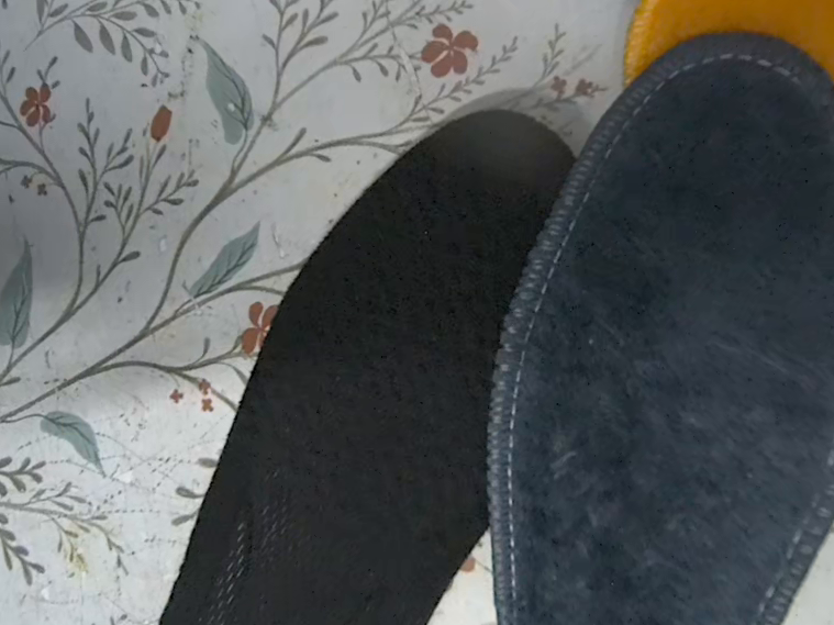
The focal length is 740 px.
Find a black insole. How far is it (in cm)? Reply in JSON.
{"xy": [346, 508], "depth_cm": 20.0}
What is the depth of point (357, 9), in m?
0.21
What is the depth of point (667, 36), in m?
0.18
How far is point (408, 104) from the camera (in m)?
0.20
